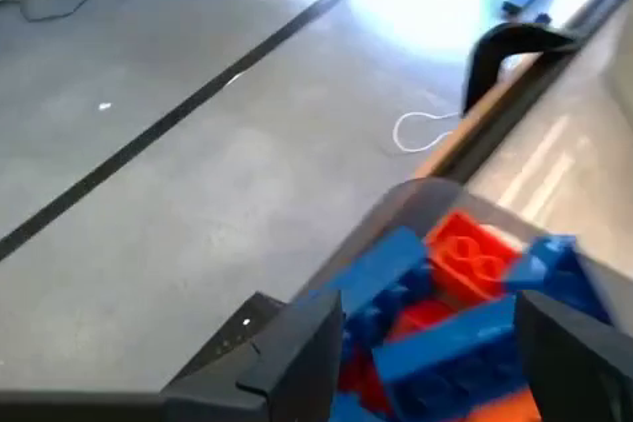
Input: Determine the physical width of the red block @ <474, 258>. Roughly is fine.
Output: 0.04 meters.
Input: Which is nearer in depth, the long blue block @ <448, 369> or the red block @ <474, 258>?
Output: The long blue block.
